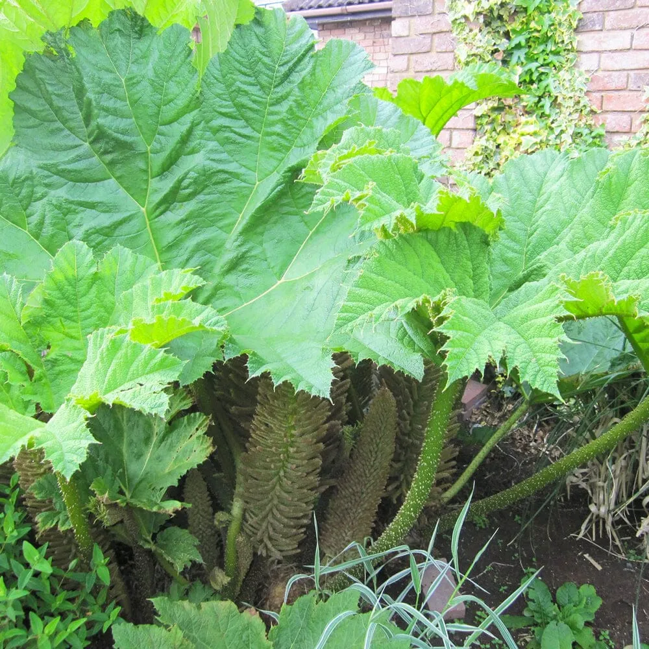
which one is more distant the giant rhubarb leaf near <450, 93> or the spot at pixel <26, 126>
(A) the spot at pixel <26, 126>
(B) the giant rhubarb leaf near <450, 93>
B
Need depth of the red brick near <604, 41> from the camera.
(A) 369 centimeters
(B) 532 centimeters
A
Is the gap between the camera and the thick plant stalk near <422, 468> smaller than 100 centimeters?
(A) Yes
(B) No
B
